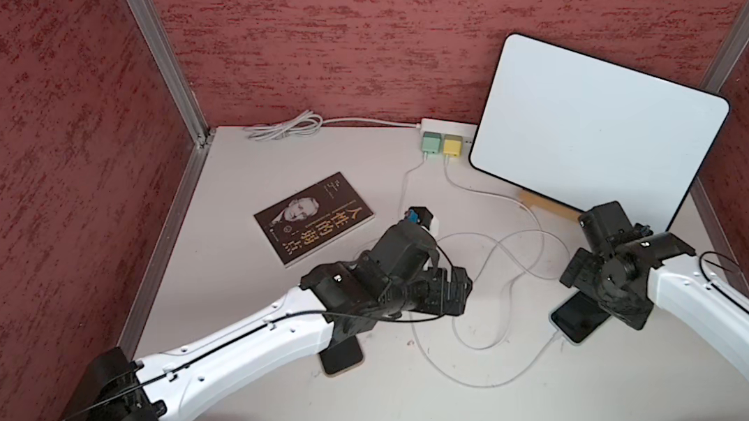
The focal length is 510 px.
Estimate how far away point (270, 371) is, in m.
0.506
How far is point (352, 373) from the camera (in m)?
0.862
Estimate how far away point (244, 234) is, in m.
1.041
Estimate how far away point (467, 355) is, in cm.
89.2
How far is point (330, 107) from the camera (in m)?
1.221
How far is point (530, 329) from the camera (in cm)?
92.0
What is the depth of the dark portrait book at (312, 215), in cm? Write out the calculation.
Edges: (269, 239), (355, 191)
Real size ~ 20.3 cm
Size in the image = sqrt((355 - 269)**2 + (239 - 191)**2) = 98 px
Depth = focal length * real size / size in the image = 510 * 20.3 / 98 = 105.6 cm
